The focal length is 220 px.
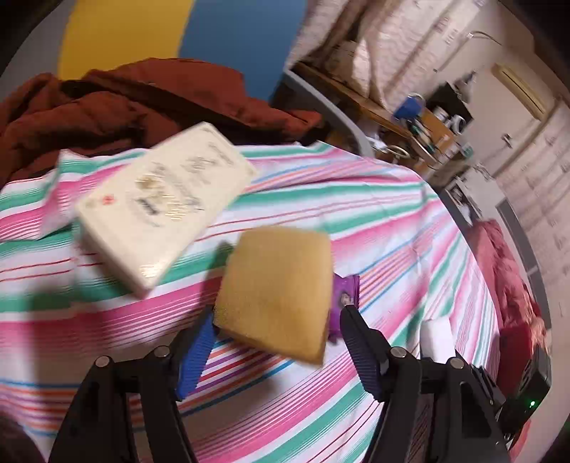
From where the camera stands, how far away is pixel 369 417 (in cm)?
12.4

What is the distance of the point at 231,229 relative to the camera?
160 millimetres

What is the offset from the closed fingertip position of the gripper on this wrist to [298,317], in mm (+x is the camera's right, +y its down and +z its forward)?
(8, -4, -36)

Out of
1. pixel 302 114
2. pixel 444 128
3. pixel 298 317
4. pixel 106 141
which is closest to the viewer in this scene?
pixel 298 317

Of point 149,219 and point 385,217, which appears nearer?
point 149,219

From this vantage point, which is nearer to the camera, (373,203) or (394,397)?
(394,397)

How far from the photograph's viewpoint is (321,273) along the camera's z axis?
0.343 ft

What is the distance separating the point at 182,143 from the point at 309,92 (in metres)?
0.63

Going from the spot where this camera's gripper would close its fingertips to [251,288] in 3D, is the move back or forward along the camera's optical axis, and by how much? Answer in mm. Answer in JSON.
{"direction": "back", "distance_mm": 27}

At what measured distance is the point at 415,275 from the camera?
0.24 m

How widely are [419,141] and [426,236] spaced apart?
53.24 inches

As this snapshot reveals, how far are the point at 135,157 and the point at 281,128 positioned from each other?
0.20 metres

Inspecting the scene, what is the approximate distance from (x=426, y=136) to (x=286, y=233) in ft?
5.49

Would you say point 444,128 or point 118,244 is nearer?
point 118,244

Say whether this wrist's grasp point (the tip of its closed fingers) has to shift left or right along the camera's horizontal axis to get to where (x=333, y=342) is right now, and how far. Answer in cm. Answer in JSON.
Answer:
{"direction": "right", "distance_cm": 4.0}

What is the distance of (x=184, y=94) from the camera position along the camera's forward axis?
202mm

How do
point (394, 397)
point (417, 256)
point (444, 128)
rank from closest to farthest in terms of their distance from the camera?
point (394, 397)
point (417, 256)
point (444, 128)

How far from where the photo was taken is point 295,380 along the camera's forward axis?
4.85 inches

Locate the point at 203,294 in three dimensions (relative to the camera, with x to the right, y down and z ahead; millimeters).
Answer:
(-48, 28, 127)

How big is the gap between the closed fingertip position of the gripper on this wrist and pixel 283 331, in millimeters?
37

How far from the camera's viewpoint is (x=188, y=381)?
0.07 m

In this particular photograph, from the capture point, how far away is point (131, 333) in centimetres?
9.4

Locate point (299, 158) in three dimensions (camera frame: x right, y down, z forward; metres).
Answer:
(0.022, -0.102, 0.232)

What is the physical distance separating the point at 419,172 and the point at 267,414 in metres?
2.11

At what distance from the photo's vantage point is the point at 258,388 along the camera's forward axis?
0.11 metres

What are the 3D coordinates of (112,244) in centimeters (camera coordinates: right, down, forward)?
(-6.8, -0.2, 6.9)
